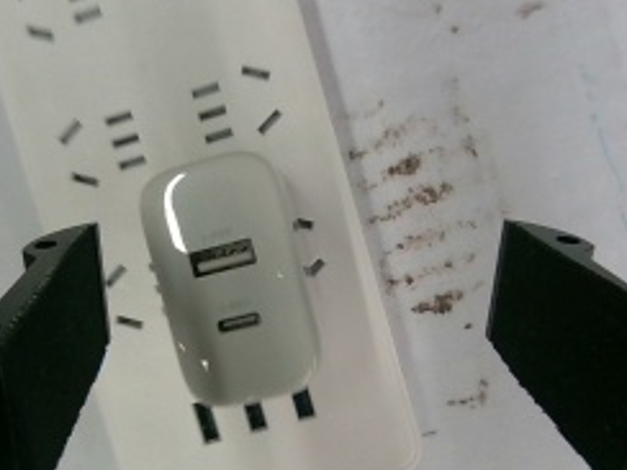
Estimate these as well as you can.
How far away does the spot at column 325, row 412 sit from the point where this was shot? I'd estimate 15.5 centimetres.
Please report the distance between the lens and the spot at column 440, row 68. 18.1 centimetres, roughly.
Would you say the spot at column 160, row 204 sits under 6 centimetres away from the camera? Nope
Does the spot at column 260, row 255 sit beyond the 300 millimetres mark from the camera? Nope
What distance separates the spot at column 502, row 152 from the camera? It's 18.3 centimetres away.
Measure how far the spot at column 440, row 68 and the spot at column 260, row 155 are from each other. Straight line: 6.8 centimetres.
